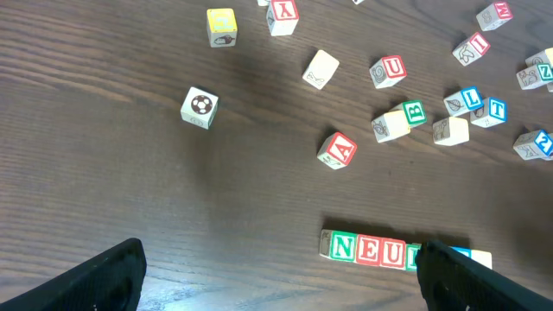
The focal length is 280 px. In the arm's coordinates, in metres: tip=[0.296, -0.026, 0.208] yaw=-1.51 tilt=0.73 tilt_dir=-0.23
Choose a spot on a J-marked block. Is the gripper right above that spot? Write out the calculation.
J-marked block: pixel (199, 109)
Going straight down, the gripper lands at: (225, 234)
Error right in the picture ≈ -0.036 m
Error up in the picture ≈ 0.124 m
Picture right, in the arm's axes = (cos(yaw), sin(yaw)) = (cos(-1.51), sin(-1.51)) = (0.061, -0.998)
Picture up, in the arm's axes = (-sin(yaw), cos(yaw)) = (0.998, 0.061)
Move = error right × picture right + error up × picture up = -0.036 × (0.061, -0.998) + 0.124 × (0.998, 0.061) = (0.122, 0.043) m
New position = tip + move = (0.296, -0.026) + (0.122, 0.043) = (0.418, 0.017) m
Length of the move = √(0.122² + 0.043²) = 0.129 m
Lined up (within 0.02 m)? 0.129 ≥ 0.02, so no
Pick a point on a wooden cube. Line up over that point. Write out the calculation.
Wooden cube: pixel (221, 20)
Going straight down, the gripper lands at: (225, 234)
Error right in the picture ≈ -0.019 m
Error up in the picture ≈ 0.234 m
Picture right, in the arm's axes = (cos(yaw), sin(yaw)) = (cos(-1.51), sin(-1.51)) = (0.061, -0.998)
Picture up, in the arm's axes = (-sin(yaw), cos(yaw)) = (0.998, 0.061)
Move = error right × picture right + error up × picture up = -0.019 × (0.061, -0.998) + 0.234 × (0.998, 0.061) = (0.232, 0.033) m
New position = tip + move = (0.296, -0.026) + (0.232, 0.033) = (0.528, 0.007) m
Length of the move = √(0.232² + 0.033²) = 0.234 m
Already lined up (within 0.02 m)? 0.234 ≥ 0.02, so no
